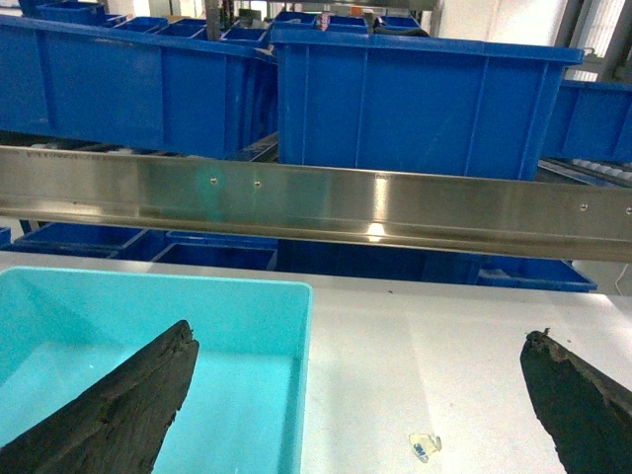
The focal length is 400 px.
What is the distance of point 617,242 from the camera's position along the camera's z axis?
52.0cm

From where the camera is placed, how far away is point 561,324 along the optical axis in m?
0.530

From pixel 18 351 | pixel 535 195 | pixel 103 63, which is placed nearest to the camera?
pixel 18 351

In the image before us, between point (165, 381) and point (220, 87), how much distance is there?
581mm

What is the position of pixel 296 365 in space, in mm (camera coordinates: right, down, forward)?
(-29, 132, 431)

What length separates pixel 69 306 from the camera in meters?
0.415

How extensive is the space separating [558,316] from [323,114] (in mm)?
417

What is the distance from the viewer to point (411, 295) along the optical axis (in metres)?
0.559

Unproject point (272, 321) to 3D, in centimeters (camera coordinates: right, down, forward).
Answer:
(-5.4, 8.1, 41.7)

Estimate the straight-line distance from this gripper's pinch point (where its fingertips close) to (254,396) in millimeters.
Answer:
329

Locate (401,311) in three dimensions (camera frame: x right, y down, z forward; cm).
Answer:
(10.4, 8.9, 52.7)

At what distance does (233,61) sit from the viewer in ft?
1.877

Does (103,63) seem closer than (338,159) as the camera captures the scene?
No

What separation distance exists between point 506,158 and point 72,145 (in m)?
0.700

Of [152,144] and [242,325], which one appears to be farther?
[152,144]

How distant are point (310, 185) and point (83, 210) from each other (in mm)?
306

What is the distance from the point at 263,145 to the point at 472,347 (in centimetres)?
42.2

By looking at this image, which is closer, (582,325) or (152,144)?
(582,325)

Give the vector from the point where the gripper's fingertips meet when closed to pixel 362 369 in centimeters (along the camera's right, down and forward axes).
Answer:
(3.5, 11.5, 33.4)

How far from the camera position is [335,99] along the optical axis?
0.462m

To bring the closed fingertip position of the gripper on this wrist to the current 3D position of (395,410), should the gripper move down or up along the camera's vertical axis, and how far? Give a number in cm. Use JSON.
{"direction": "down", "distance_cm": 14.2}

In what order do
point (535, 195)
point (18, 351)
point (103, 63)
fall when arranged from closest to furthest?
point (18, 351), point (535, 195), point (103, 63)

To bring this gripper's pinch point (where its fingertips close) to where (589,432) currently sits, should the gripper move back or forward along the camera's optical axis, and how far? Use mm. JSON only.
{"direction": "back", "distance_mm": 22}

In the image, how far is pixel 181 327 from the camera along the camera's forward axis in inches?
3.80

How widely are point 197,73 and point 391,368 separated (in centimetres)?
49.3

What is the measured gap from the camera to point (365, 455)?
35.0 cm

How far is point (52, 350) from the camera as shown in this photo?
1.411ft
